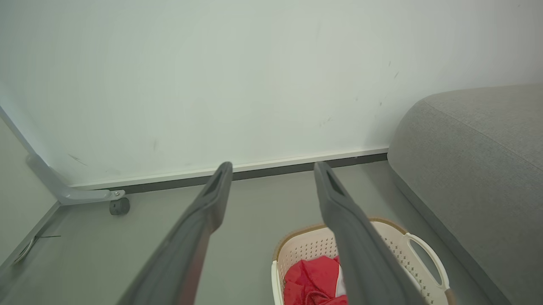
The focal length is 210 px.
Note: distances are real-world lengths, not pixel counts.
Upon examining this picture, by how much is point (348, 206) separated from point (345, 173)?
29.33 inches

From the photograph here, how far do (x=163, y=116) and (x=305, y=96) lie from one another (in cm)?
43.6

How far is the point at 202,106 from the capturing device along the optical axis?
60.6cm

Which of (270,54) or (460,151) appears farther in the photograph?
(270,54)

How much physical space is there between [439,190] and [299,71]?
0.48 metres

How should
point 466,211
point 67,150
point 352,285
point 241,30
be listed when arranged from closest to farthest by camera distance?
point 352,285, point 466,211, point 241,30, point 67,150

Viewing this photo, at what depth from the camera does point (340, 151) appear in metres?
0.78

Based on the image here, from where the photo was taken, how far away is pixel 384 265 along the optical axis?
2.46 inches

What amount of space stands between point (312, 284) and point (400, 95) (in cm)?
64.9

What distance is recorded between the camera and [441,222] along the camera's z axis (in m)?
0.48

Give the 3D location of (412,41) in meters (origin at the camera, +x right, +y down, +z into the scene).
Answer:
(0.414, -0.357, 0.584)

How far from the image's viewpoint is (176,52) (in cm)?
51.7

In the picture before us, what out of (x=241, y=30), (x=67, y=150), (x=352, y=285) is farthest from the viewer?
(x=67, y=150)

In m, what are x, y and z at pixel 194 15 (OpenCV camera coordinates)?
(-0.188, -0.355, 0.479)

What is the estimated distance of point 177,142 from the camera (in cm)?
65.9

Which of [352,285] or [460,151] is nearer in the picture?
[352,285]

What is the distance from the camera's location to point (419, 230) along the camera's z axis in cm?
58.2

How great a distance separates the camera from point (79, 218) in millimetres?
657

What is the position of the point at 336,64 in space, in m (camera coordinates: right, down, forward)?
(0.187, -0.286, 0.593)

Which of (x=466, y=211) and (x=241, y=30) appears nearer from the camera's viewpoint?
(x=466, y=211)

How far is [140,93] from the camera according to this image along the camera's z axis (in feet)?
1.83

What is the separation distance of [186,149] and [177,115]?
12.1 cm

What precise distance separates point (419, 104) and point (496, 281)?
0.43 m
